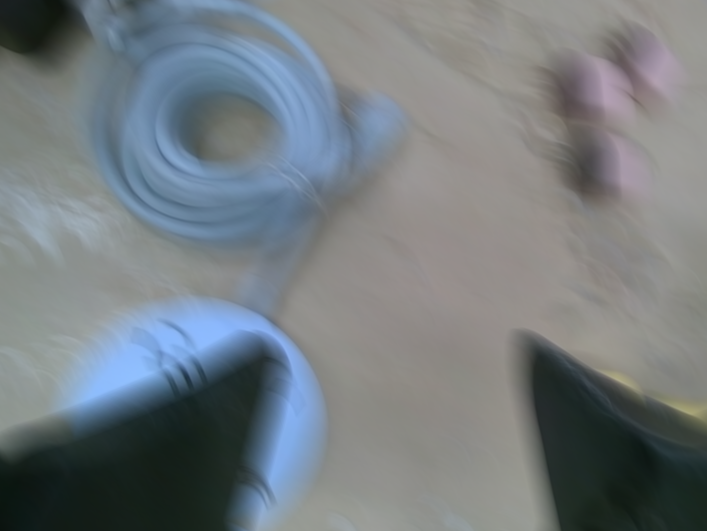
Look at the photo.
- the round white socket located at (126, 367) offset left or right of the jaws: left 12.5 cm
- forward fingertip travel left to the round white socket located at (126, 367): 2.9 cm
